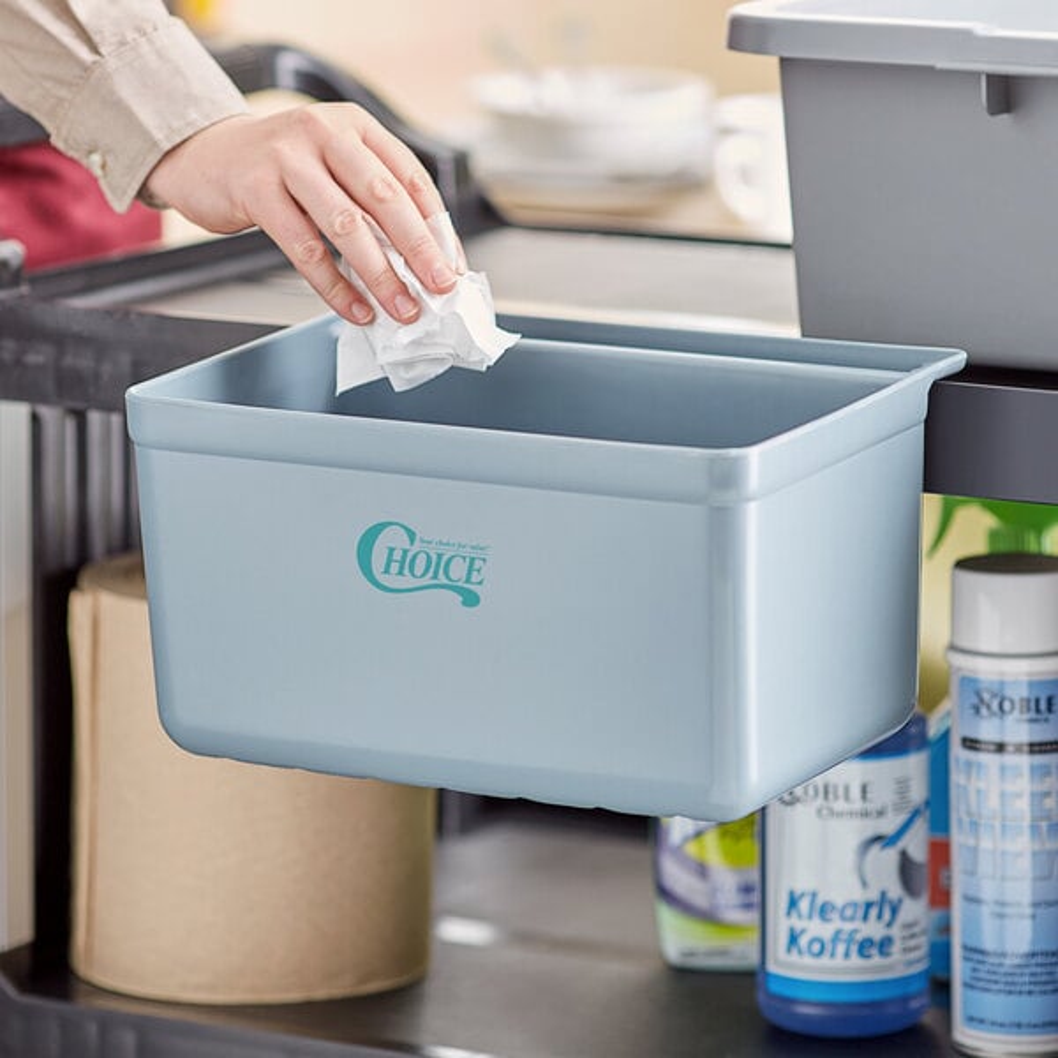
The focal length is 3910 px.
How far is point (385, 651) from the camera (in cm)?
179.4
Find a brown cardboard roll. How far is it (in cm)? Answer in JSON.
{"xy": [224, 845], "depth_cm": 211.2}
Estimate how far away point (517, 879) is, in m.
2.333
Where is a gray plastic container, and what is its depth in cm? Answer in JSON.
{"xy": [543, 559], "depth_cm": 175.2}
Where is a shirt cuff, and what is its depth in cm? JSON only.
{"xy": [143, 108], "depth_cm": 194.1}
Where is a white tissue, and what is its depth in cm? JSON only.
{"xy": [429, 332], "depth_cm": 180.5}
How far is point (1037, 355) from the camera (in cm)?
184.3
